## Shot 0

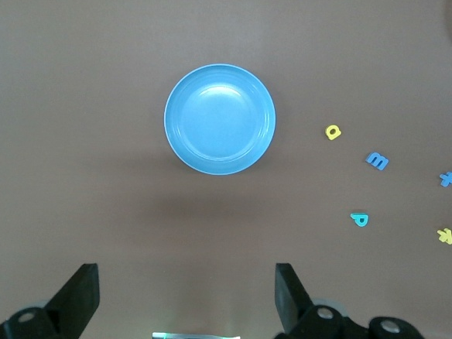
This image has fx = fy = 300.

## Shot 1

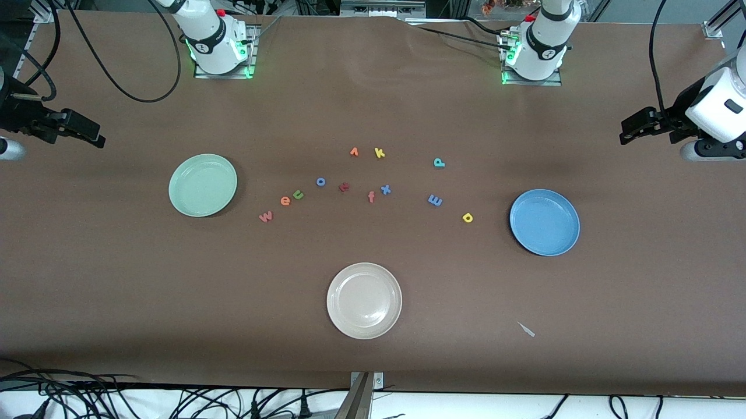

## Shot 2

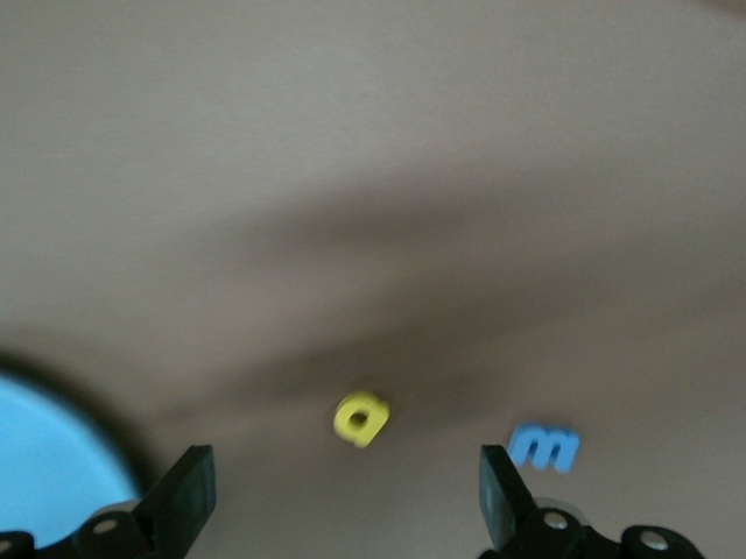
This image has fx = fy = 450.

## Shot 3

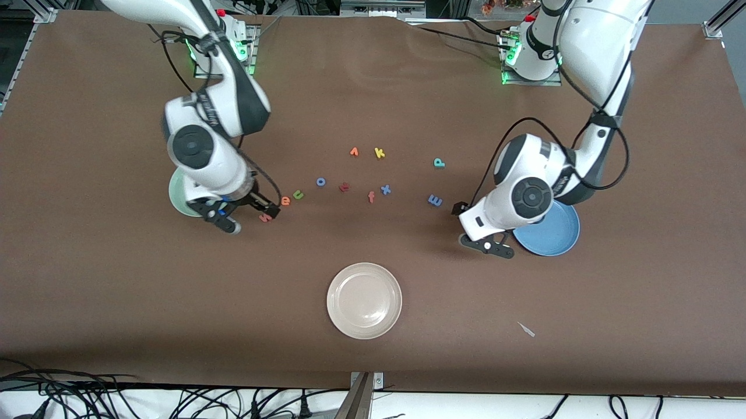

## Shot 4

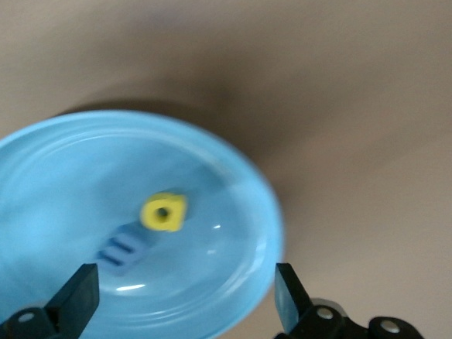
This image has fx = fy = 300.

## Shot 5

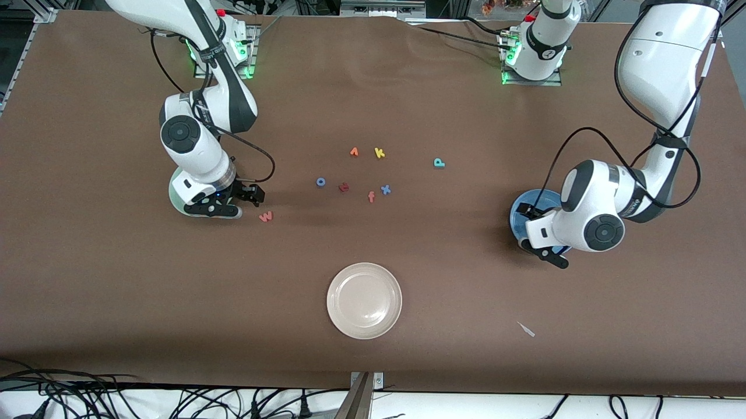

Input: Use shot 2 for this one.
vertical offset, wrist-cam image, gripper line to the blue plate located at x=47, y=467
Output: The up/down move of the end effector in its own frame that lines it up with the blue plate located at x=47, y=467 is 1.5 inches down.
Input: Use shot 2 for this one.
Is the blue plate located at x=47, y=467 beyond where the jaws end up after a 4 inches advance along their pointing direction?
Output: nope
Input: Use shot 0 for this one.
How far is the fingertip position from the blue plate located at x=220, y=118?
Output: Distance from the fingertips to the blue plate located at x=220, y=118: 16.2 inches.
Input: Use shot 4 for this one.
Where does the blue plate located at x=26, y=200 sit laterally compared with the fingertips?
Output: The side-to-side move that centers the gripper on the blue plate located at x=26, y=200 is 3.9 inches left.
